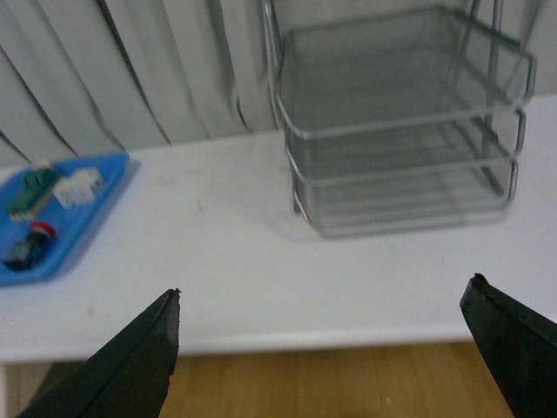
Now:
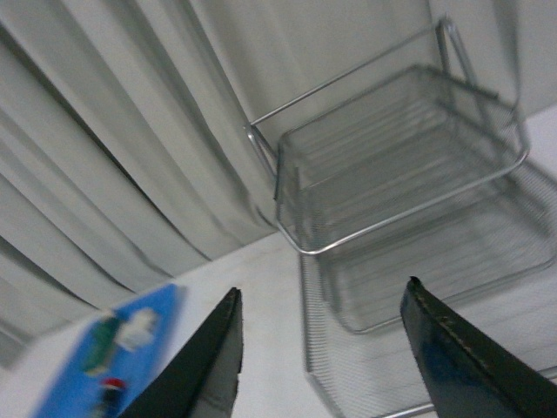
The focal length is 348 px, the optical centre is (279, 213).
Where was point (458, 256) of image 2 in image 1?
[421, 192]
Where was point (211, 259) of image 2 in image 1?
[171, 142]
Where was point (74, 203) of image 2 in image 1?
[30, 24]
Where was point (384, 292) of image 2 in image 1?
[345, 206]
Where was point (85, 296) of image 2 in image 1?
[18, 142]
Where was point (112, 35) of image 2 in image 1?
out of view
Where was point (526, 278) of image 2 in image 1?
[475, 221]
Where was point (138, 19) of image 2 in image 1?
out of view
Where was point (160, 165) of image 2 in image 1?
[148, 14]
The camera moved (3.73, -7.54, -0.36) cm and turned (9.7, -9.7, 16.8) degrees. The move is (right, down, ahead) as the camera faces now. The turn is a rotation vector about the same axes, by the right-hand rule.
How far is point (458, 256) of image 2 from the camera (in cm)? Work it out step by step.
Match in image 1: (421, 192)
Lens distortion: small
With the camera's turn undone = (421, 192) rotated by (-9.7, 9.7, -16.8) degrees = (489, 198)
Parallax in y = 198 - 256 = -58 px
Pixels from centre = 198 - 213 = -15 px
Depth = (focal length * move down - pixels from centre * move ahead) / parallax = (348 * (-7.54) - (-15) * (-0.36)) / (-58) = (-2623.92 - 5.4) / (-58) = -2629.32 / (-58) = 45.3 cm
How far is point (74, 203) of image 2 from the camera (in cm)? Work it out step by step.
Match in image 1: (30, 24)
Lens distortion: small
With the camera's turn undone = (30, 24) rotated by (-9.7, 9.7, -16.8) degrees = (92, 167)
Parallax in y = 167 - 203 = -36 px
Pixels from centre = 167 - 213 = -46 px
Depth = (focal length * move down - pixels from centre * move ahead) / parallax = (348 * (-7.54) - (-46) * (-0.36)) / (-36) = (-2623.92 - 16.56) / (-36) = -2640.48 / (-36) = 73.3 cm
